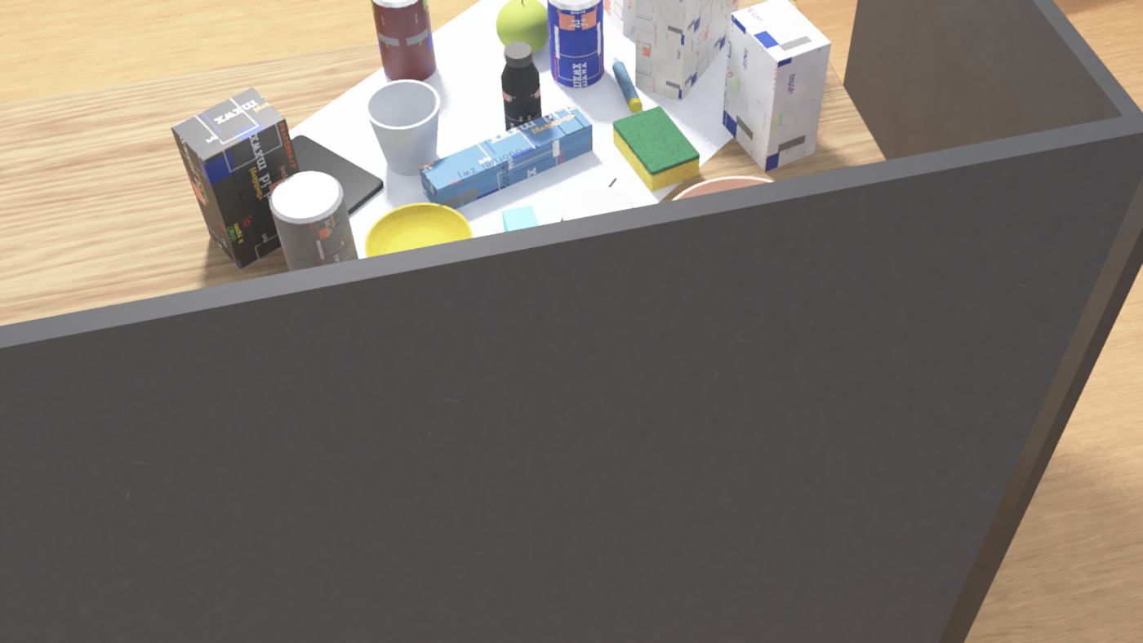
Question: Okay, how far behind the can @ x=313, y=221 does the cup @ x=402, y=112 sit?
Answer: 0.6 ft

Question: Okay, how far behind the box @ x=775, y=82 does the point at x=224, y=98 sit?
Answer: 0.7 ft

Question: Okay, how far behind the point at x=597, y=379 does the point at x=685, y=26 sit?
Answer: 1.4 ft

